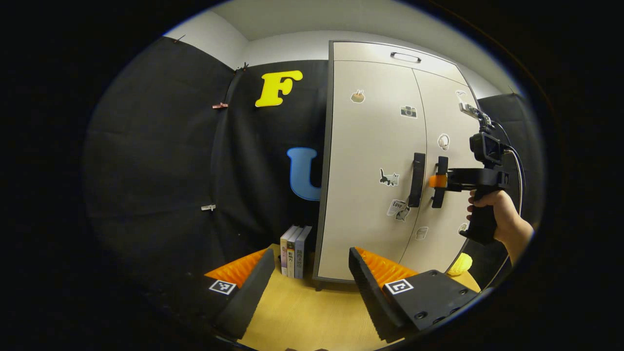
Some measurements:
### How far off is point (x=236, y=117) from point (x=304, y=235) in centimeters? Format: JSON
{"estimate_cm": 84}

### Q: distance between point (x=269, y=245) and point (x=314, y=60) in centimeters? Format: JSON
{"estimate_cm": 143}

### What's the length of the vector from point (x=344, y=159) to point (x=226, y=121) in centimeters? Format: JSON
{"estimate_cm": 81}

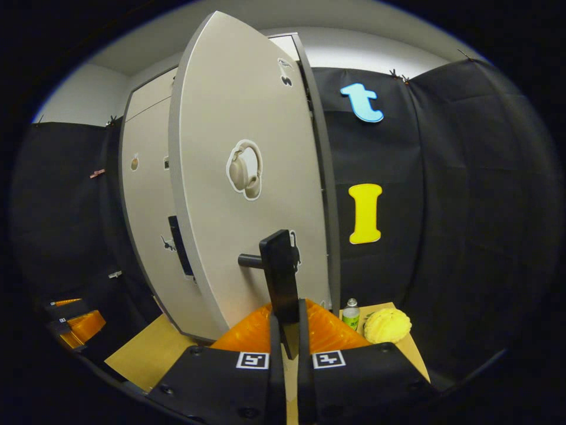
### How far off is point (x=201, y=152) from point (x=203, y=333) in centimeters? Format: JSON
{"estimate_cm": 39}

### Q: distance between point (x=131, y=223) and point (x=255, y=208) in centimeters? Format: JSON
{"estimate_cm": 29}

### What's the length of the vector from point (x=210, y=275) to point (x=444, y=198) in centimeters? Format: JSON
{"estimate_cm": 80}

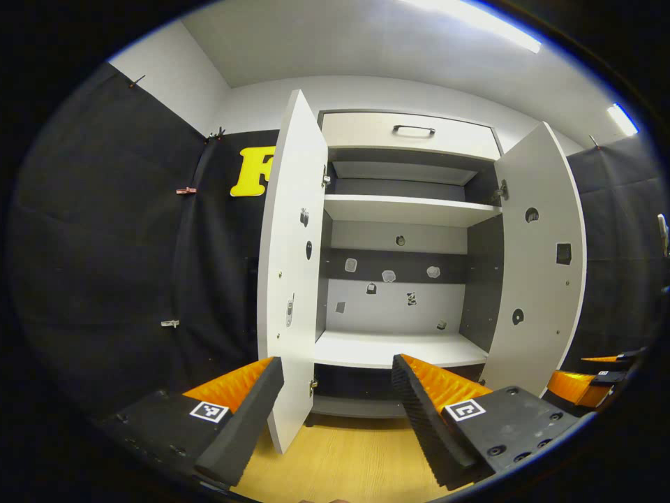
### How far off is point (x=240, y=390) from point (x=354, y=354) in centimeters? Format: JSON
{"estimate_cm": 50}

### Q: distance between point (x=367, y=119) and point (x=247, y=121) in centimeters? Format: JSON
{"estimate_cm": 94}

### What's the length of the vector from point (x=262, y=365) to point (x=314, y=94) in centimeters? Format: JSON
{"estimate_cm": 157}

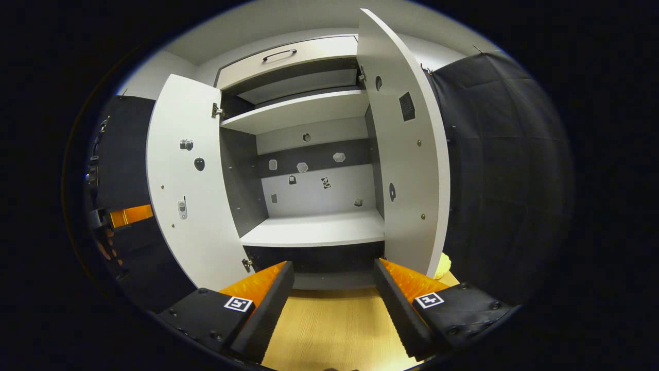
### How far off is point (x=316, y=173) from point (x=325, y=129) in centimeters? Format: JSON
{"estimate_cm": 22}

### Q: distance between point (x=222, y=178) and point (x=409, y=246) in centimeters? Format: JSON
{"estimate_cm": 55}

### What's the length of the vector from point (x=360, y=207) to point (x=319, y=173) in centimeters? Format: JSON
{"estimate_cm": 24}

